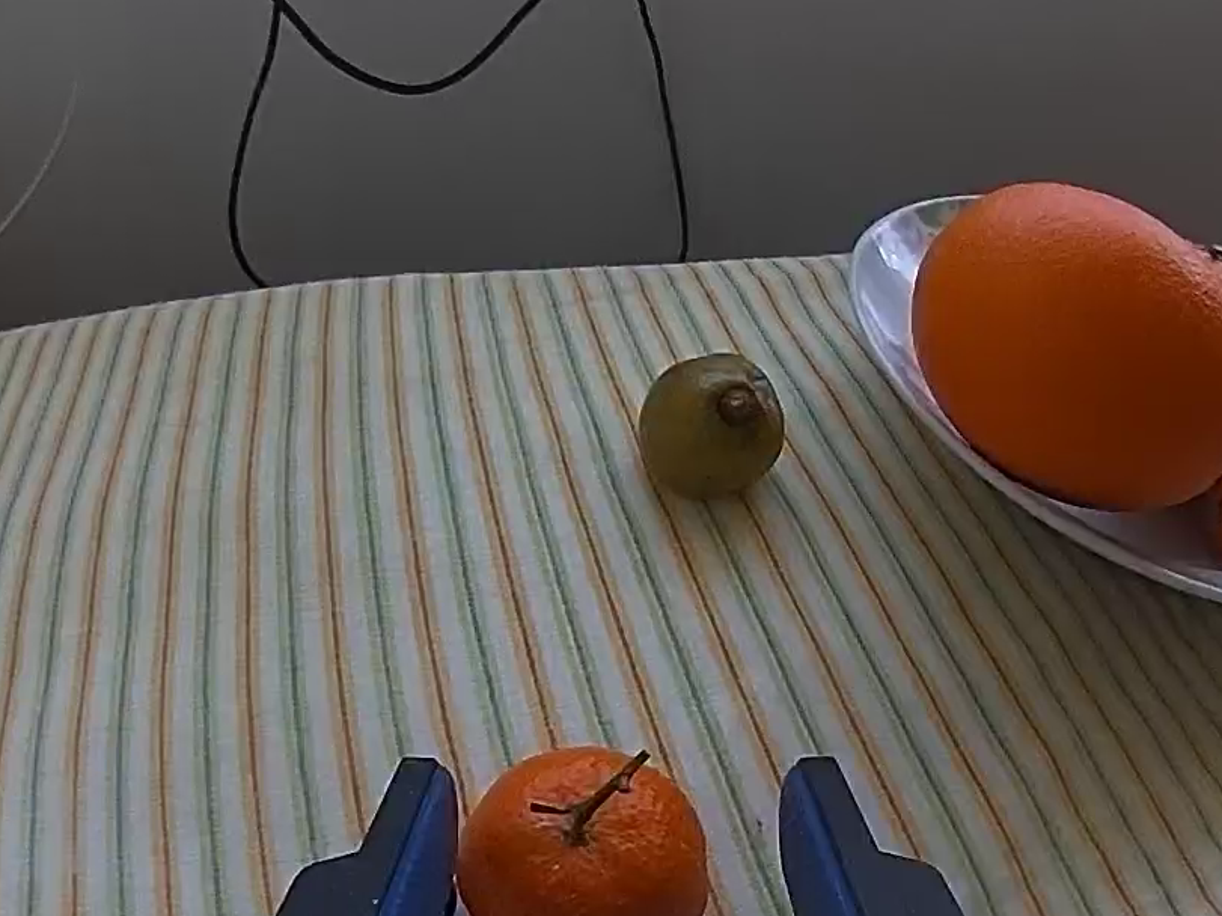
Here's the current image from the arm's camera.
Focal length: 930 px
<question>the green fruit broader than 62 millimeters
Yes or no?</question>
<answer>no</answer>
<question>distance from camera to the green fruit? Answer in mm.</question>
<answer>195</answer>
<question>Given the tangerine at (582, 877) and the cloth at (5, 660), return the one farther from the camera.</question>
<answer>cloth</answer>
